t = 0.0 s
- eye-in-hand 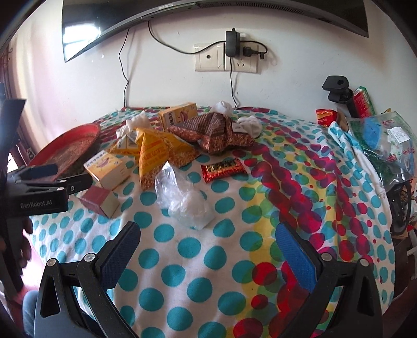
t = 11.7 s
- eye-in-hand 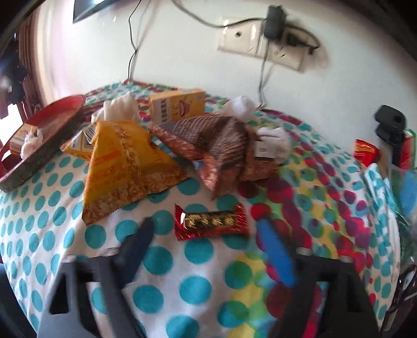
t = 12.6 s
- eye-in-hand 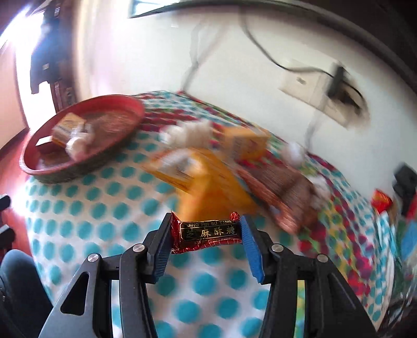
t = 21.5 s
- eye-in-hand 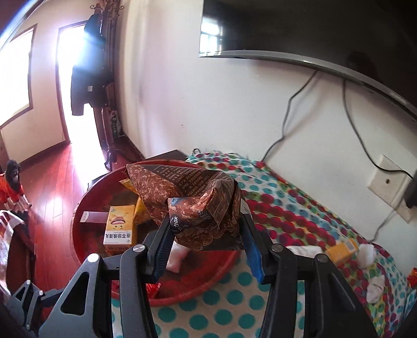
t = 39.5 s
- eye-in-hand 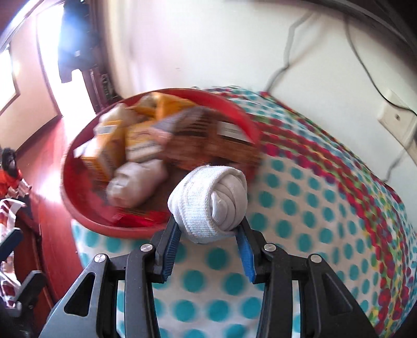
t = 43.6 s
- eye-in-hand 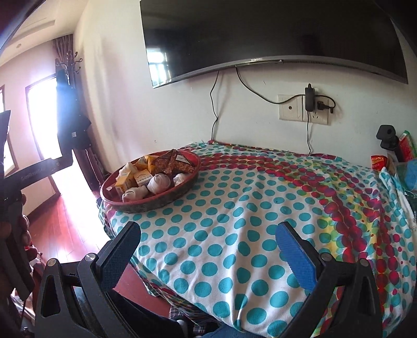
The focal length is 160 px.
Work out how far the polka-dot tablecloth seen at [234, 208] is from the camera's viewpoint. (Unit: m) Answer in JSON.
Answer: {"estimate_m": 0.316}
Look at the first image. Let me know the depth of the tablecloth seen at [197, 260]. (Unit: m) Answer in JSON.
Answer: {"estimate_m": 0.140}
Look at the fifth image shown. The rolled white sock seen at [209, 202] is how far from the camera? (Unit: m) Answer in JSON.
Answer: {"estimate_m": 0.087}
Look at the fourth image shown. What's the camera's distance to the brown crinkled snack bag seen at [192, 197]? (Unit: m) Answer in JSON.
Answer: {"estimate_m": 0.108}
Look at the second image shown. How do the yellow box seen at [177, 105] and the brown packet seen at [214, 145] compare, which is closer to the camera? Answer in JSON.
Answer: {"estimate": "brown packet"}
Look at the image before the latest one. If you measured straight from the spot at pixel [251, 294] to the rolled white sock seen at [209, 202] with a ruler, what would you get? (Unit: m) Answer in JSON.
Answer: {"estimate_m": 0.118}
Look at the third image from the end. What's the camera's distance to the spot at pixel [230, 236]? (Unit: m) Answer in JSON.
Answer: {"estimate_m": 0.108}
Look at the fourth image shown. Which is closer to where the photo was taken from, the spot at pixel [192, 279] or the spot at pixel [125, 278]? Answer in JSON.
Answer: {"estimate": "spot at pixel [125, 278]"}
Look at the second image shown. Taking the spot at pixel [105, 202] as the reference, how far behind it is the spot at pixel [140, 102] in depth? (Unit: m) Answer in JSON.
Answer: {"estimate_m": 0.184}
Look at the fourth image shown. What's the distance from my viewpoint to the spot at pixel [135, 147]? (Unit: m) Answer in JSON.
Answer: {"estimate_m": 1.624}
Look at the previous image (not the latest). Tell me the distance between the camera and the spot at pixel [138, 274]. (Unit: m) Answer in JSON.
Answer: {"estimate_m": 0.055}
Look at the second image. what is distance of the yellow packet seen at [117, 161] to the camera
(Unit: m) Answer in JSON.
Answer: {"estimate_m": 0.117}
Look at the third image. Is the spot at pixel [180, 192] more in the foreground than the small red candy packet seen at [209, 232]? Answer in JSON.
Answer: {"estimate": false}
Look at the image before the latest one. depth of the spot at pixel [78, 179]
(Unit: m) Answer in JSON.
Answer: {"estimate_m": 0.197}
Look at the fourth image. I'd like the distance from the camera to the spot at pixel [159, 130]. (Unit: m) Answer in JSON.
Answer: {"estimate_m": 0.956}
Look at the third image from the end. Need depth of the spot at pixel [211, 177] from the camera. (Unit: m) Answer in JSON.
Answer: {"estimate_m": 0.135}
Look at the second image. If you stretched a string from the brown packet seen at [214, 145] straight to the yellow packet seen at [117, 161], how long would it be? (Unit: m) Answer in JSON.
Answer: {"estimate_m": 0.085}
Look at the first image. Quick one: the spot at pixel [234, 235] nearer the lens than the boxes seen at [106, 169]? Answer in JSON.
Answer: {"estimate": true}
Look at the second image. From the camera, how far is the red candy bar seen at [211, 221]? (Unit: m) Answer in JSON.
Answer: {"estimate_m": 0.121}
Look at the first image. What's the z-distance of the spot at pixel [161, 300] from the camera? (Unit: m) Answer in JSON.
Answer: {"estimate_m": 0.109}
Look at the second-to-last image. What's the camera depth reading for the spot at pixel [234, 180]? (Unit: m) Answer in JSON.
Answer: {"estimate_m": 0.099}
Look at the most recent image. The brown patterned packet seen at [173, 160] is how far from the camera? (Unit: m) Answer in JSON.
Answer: {"estimate_m": 0.404}
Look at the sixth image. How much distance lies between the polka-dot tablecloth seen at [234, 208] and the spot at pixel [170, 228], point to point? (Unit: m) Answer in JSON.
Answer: {"estimate_m": 0.134}
